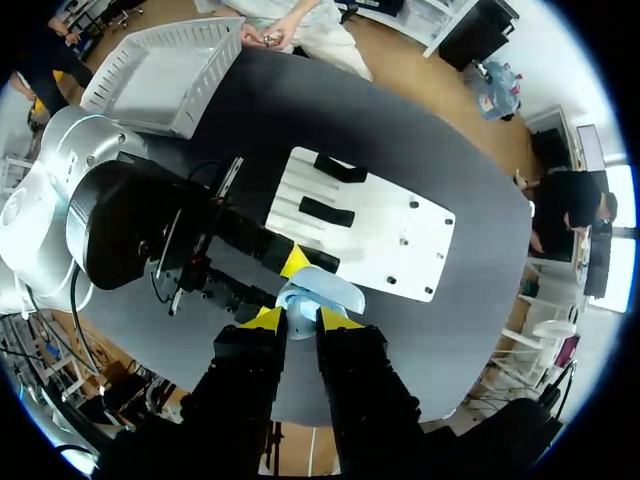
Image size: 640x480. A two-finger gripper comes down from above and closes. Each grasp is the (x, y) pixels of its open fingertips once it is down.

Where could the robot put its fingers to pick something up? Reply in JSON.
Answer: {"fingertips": [[291, 210], [353, 225]]}

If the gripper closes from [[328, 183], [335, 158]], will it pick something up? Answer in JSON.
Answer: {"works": true}

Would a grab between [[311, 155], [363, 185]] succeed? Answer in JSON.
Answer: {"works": true}

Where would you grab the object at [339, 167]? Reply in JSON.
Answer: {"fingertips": [[332, 186], [341, 159]]}

